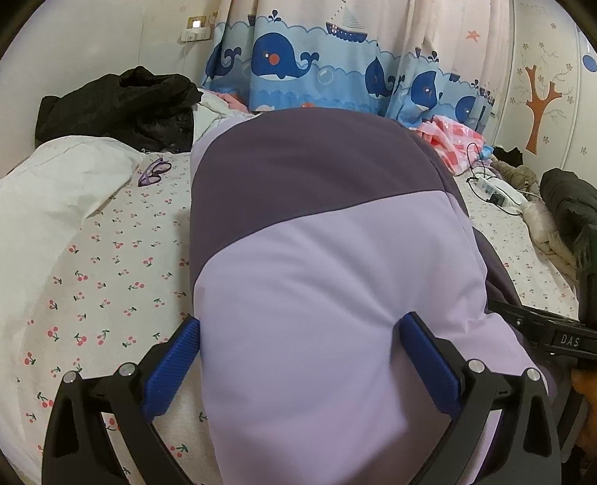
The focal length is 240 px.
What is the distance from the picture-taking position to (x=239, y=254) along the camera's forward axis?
0.11m

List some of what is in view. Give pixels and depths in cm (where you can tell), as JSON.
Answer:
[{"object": "power strip", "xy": [497, 191], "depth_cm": 67.9}, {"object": "black garment", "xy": [117, 107]}, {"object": "pink bag", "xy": [450, 143], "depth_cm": 75.8}, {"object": "whale-print curtain", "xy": [338, 77], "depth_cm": 88.9}, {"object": "white duvet", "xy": [47, 193]}, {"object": "dark coat", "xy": [571, 201]}]

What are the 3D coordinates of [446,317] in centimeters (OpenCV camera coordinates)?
(7.9, 3.9, 10.5)

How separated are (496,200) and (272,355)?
0.94 m

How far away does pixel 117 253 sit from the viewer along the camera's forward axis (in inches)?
9.49

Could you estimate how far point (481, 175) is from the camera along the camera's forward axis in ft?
2.59

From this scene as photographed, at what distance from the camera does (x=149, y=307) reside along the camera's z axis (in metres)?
0.19

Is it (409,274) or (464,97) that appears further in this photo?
(464,97)

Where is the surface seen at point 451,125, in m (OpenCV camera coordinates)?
(0.738, -0.578, 0.884)

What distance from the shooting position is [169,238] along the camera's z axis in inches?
11.38

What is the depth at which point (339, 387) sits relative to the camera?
0.08 m

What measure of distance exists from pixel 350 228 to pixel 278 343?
0.06 meters

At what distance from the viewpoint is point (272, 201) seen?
0.425 ft

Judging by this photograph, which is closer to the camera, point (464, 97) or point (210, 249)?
point (210, 249)

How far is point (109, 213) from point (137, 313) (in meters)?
0.21

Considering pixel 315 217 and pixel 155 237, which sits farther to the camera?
pixel 155 237

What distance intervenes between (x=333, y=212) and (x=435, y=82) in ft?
4.03

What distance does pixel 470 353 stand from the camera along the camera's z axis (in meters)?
0.09
